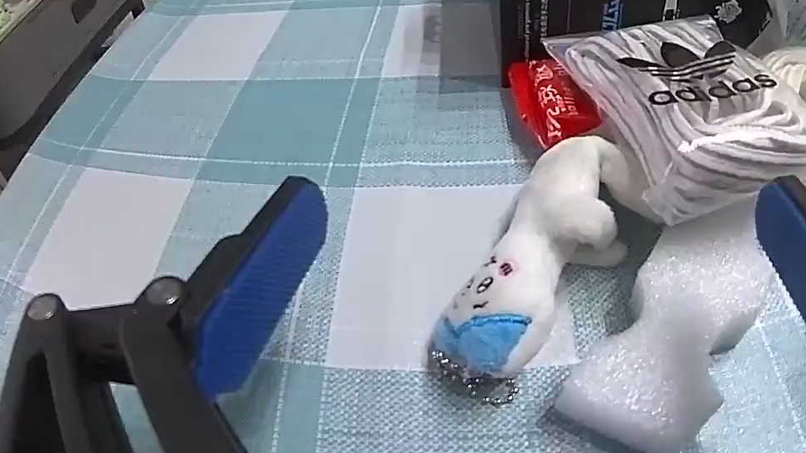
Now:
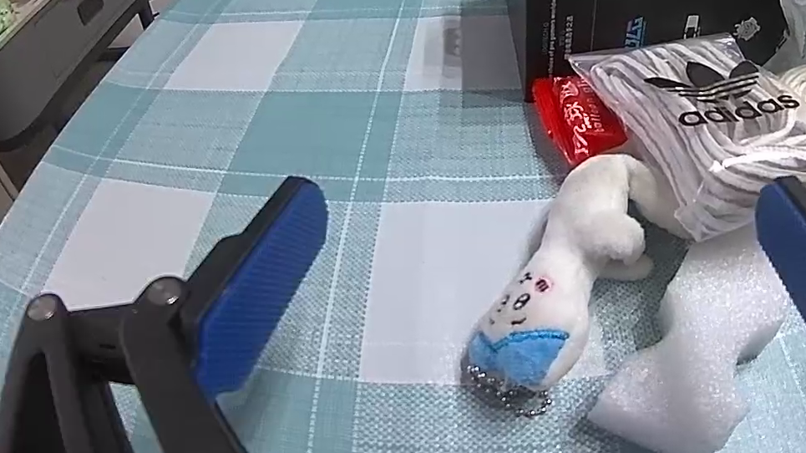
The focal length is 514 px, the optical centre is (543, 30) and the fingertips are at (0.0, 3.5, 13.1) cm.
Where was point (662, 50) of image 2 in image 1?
[638, 31]
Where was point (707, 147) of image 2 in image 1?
[677, 126]
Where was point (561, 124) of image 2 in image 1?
[535, 107]
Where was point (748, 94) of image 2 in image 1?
[724, 73]
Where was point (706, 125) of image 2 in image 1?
[677, 104]
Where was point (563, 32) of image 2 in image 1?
[538, 15]
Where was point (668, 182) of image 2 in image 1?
[640, 164]
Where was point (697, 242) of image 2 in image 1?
[669, 226]
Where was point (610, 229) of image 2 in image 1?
[578, 212]
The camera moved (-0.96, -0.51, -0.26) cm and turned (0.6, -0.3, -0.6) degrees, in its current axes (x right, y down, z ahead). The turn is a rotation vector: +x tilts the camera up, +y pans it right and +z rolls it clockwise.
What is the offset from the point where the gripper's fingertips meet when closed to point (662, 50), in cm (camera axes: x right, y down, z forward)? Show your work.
Same point in image 1: (638, 31)
Lens distortion: too large to triangulate
Depth by eye ≈ 20.6 cm
Right of the camera = (x − centre x) × depth ÷ focal length = (662 − 543) × 20.6 ÷ 514 = 4.8 cm
Down from the camera = (y − centre y) × depth ÷ focal length = (50 − 30) × 20.6 ÷ 514 = 0.8 cm
Offset = (right, down, depth) − fingertips = (4.8, 0.8, 20.6) − (0.0, 3.5, 13.1) = (4.8, -2.7, 7.5) cm
Would closing now pinch that exact spot? no
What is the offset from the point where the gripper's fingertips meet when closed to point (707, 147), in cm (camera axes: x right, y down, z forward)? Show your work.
Same point in image 1: (677, 126)
Lens distortion: too large to triangulate
Depth by eye ≈ 14.4 cm
Right of the camera ≈ 4.9 cm
Down from the camera ≈ 3.5 cm
Offset = (right, down, depth) − fingertips = (4.9, 3.5, 14.4) − (0.0, 3.5, 13.1) = (4.9, 0.0, 1.3) cm
Would closing now pinch that exact spot? maybe
